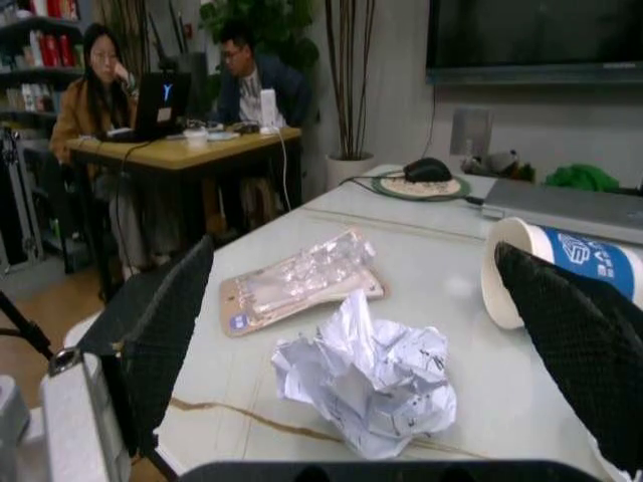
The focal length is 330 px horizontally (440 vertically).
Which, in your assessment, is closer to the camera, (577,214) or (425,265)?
(425,265)

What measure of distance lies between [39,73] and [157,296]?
10.142ft

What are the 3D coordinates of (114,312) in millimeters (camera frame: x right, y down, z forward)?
(-50, 13, 80)

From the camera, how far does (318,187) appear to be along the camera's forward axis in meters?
3.076

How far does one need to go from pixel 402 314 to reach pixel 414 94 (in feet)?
7.662

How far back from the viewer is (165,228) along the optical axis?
2.007 metres

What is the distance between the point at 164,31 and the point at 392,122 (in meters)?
2.417

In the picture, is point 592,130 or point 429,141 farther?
point 429,141

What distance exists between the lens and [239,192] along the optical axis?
7.589ft

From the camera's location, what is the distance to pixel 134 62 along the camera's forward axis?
3234 millimetres

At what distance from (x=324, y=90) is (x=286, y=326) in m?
2.712

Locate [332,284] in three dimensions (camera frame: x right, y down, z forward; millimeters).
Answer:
(15, 38, 386)

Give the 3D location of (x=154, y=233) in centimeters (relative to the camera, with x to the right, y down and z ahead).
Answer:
(-101.6, -3.8, 200.0)

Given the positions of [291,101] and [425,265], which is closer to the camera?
[425,265]

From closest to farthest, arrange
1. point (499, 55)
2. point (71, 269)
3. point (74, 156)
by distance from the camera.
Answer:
1. point (74, 156)
2. point (499, 55)
3. point (71, 269)

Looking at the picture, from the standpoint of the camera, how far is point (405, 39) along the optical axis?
93.53 inches

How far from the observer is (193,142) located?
1431mm

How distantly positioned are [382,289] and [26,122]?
3.554 metres

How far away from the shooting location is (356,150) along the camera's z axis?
8.609ft

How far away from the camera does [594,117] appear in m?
1.864

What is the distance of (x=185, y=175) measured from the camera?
1224 mm

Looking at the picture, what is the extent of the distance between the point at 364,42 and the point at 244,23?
967 mm

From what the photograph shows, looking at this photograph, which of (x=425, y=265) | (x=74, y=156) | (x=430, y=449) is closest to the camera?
(x=430, y=449)
